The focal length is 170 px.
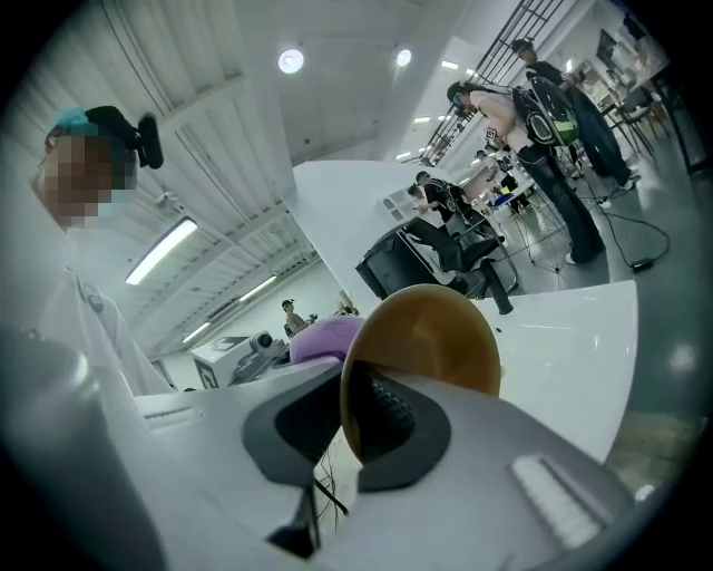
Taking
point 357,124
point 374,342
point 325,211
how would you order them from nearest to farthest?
1. point 374,342
2. point 325,211
3. point 357,124

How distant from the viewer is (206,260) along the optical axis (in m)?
2.213

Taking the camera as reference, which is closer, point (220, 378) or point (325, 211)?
point (220, 378)

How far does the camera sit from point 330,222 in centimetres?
276.4

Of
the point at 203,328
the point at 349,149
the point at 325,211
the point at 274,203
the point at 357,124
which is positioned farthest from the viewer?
the point at 349,149

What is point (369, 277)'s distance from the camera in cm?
204.0

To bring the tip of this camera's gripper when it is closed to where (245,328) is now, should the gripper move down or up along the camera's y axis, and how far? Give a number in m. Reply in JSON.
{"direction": "down", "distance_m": 1.370}

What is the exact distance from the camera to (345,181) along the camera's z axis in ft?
9.879

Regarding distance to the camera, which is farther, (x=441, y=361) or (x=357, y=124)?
(x=357, y=124)

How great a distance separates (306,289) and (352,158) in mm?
5947

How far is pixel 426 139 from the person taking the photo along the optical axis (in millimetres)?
6253

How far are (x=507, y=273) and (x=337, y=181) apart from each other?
10.146 ft

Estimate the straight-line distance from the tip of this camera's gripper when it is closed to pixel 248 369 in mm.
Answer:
118

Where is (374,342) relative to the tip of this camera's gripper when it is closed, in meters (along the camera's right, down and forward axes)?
(0.024, -0.007, 0.013)

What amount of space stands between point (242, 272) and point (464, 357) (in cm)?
442.9

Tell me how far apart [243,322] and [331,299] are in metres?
2.733

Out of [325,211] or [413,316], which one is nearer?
[413,316]

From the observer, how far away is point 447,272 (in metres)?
1.607

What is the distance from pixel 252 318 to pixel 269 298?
2.602 ft

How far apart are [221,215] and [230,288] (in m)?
2.548

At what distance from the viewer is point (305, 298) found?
4.678 m

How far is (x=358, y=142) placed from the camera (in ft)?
18.321

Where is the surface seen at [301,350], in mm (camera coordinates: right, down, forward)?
(-45, 63, 141)

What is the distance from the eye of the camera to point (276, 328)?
4483 millimetres

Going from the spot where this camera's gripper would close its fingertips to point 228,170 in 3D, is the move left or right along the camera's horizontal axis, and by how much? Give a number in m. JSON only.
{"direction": "left", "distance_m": 1.324}

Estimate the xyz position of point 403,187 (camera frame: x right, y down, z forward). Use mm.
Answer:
(1060, -1875, 3112)

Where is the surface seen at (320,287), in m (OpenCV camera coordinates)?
(-0.897, 0.202, 4.757)
